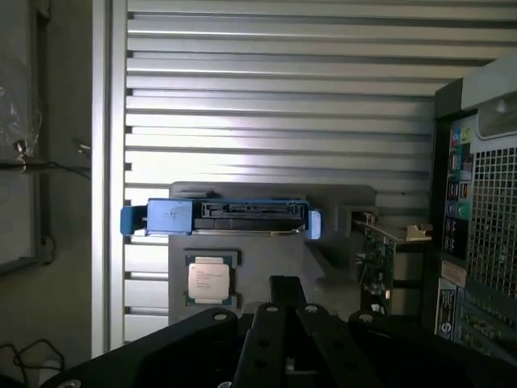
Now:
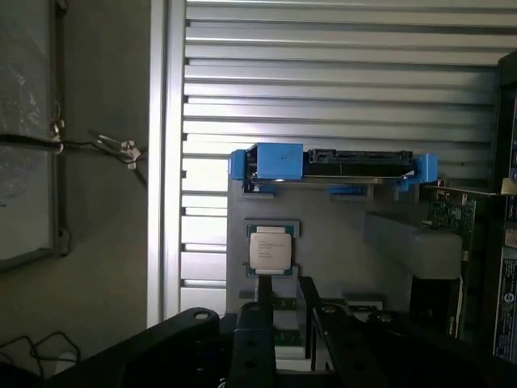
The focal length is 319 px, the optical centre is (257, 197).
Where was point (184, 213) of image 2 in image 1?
[128, 242]
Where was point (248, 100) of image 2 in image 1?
[189, 130]
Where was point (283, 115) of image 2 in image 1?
[224, 145]
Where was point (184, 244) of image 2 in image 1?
[129, 272]
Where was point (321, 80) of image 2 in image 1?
[260, 110]
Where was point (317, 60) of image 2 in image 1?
[257, 90]
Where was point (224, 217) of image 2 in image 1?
[167, 245]
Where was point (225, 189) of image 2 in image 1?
hidden
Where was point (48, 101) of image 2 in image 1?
[29, 111]
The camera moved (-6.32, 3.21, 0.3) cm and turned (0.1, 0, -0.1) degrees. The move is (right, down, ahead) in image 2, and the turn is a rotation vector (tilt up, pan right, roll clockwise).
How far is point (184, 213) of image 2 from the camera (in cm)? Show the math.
Same point in image 1: (128, 242)
Lens distortion: small
With the camera's turn undone = (128, 242) rotated by (-0.1, 0, 0.1) degrees = (128, 242)
Parallax in x = 128 - 184 = -56 px
Pixels from centre = 128 - 257 = -129 px
Depth = (focal length · move right - pixels from centre · move ahead) / parallax = (319 · (-6.32) - (-129) · 0.3) / (-56) = (-2016.08 - (-38.7)) / (-56) = -1977.38 / (-56) = 35.3 cm
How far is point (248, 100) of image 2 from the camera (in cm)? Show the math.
Same point in image 1: (189, 130)
Lens distortion: small
With the camera's turn undone = (189, 130) rotated by (-0.1, 0, 0.1) degrees = (189, 130)
Parallax in x = 189 - 248 = -59 px
Pixels from centre = 189 - 257 = -68 px
Depth = (focal length · move right - pixels from centre · move ahead) / parallax = (319 · (-6.32) - (-68) · 0.3) / (-59) = (-2016.08 - (-20.4)) / (-59) = -1995.68 / (-59) = 33.8 cm
